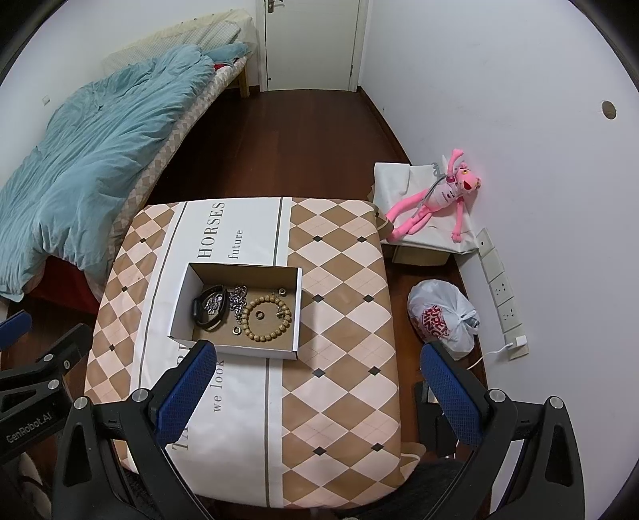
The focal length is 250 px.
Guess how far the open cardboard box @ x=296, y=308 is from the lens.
About 314 mm
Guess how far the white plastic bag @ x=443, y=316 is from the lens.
About 650 mm
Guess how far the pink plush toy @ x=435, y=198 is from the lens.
About 787 mm
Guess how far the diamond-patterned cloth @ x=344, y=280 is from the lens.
About 416 mm
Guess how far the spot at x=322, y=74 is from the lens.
About 1744 mm
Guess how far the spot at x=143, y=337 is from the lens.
About 340 mm
